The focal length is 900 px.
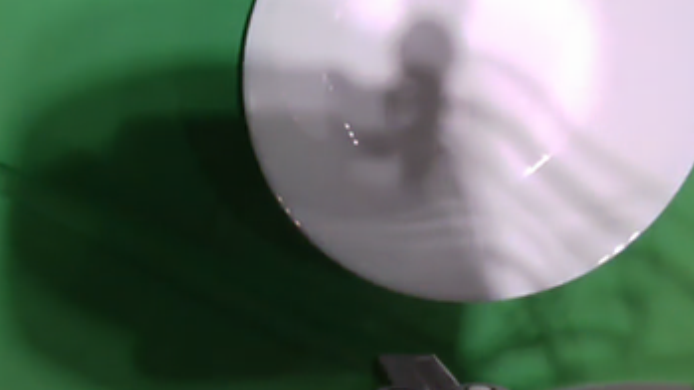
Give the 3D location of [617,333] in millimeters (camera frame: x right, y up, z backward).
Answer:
(135, -69, -472)

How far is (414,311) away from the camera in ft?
1.476

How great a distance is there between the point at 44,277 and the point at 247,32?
0.153 meters

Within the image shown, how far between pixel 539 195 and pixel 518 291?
0.045 metres

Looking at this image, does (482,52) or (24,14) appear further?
(482,52)

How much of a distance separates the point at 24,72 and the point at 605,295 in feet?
0.983

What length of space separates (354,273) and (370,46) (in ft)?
0.337

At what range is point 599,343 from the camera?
0.472 meters

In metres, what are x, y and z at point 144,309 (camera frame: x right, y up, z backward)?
(-0.097, -0.055, -0.426)

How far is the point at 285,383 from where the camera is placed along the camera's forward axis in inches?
17.68

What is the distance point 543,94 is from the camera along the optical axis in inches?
16.58

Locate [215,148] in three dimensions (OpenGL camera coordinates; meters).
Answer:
(-0.060, 0.021, -0.409)

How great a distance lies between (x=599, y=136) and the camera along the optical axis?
0.423 metres

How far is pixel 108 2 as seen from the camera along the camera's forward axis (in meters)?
0.382

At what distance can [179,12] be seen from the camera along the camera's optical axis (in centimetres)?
38.8

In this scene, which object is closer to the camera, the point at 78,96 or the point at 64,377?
the point at 78,96

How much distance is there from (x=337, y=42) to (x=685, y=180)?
18.6 cm

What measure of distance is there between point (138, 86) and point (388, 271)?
141 millimetres

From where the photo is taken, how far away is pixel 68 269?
41.4cm

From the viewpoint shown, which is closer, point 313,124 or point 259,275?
point 313,124

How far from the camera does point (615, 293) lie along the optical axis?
465 millimetres
